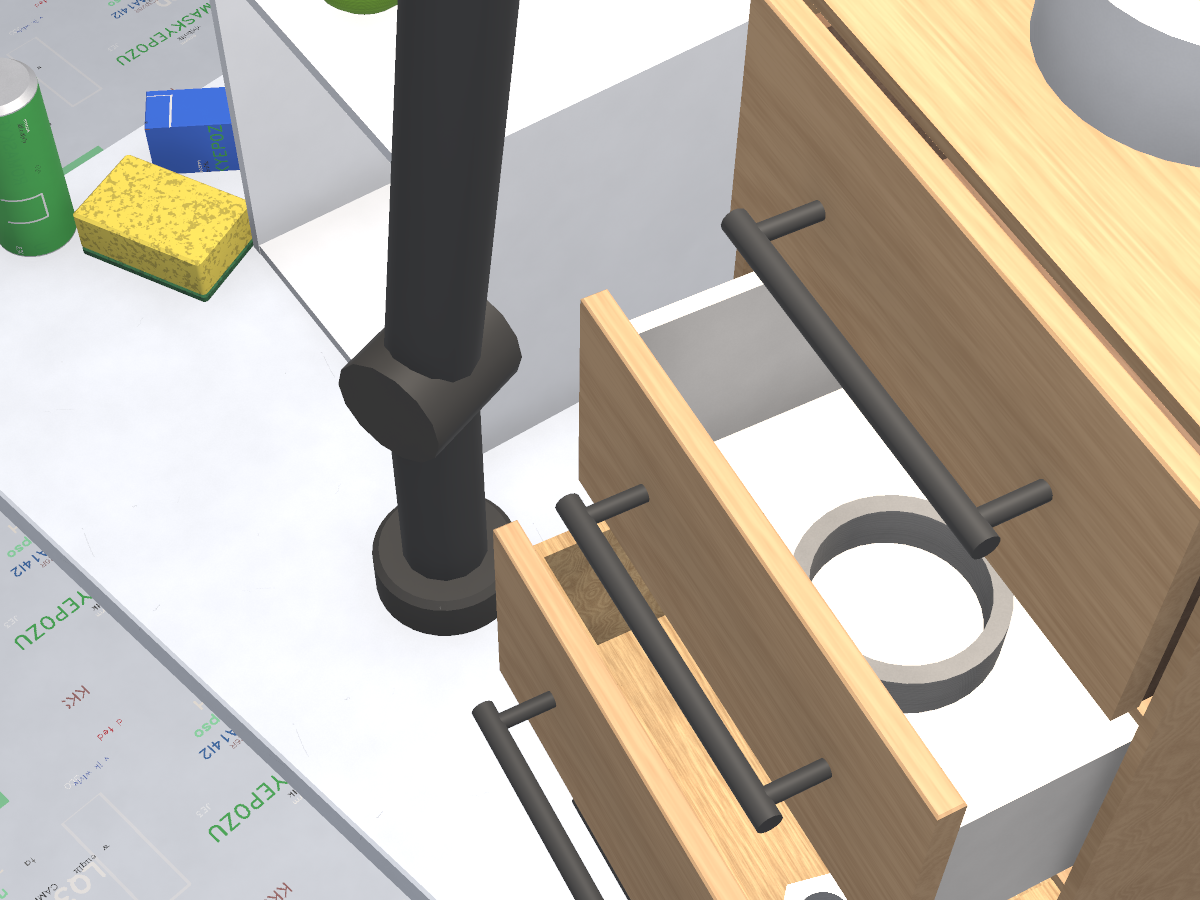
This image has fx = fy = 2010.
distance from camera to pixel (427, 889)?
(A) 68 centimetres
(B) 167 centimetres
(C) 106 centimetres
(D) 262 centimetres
(C) 106 centimetres
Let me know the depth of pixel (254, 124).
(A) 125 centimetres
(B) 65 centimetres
(A) 125 centimetres
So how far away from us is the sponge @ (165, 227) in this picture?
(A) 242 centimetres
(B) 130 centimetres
(B) 130 centimetres
